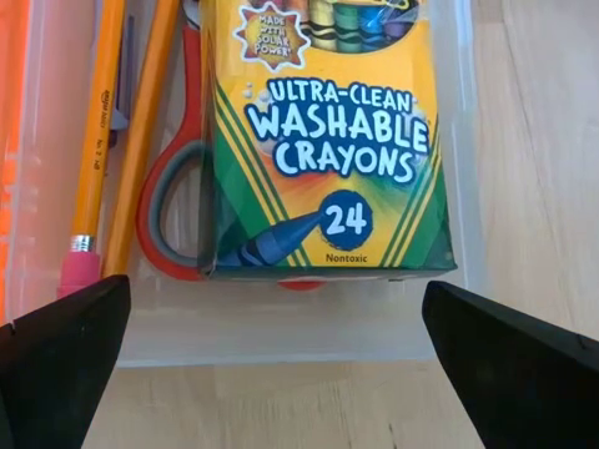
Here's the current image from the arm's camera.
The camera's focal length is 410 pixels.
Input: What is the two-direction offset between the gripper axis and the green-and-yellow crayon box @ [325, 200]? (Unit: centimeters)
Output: Shift 1.2 cm right and 2.6 cm up.
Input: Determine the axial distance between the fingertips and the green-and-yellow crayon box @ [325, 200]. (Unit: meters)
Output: Estimated 0.007 m.
